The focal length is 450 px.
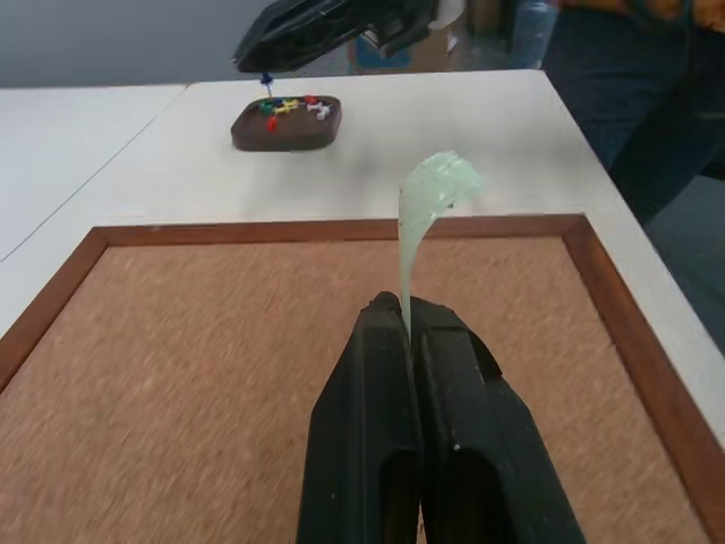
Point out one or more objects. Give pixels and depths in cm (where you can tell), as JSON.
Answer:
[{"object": "dark blue pushpin", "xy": [265, 79]}, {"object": "pale green note", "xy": [435, 187]}, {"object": "dark brown tray", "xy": [284, 138], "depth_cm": 36.6}, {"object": "person", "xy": [636, 92]}]

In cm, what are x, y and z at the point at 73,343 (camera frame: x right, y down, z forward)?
(-13.3, 3.2, 20.4)

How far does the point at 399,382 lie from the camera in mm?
63

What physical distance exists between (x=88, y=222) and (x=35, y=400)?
159 millimetres

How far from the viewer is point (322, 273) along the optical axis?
0.230m

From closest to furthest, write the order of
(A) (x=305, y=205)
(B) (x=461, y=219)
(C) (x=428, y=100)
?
(B) (x=461, y=219) < (A) (x=305, y=205) < (C) (x=428, y=100)

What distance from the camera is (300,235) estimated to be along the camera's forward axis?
0.838 feet

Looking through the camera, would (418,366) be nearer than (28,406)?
Yes

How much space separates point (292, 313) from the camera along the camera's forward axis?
0.210m

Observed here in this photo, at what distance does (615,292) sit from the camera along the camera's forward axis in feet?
0.674

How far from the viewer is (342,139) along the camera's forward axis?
37.5 cm

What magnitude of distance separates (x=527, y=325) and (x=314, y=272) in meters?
0.106

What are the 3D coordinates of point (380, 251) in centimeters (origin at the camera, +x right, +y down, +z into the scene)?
(0.9, -1.3, 24.1)

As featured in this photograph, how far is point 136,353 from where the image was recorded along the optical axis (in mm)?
197

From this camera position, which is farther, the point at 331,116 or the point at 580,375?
the point at 331,116

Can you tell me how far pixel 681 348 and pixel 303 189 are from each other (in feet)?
0.780

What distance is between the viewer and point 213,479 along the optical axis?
15.2cm

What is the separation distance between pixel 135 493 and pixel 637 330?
0.204 metres
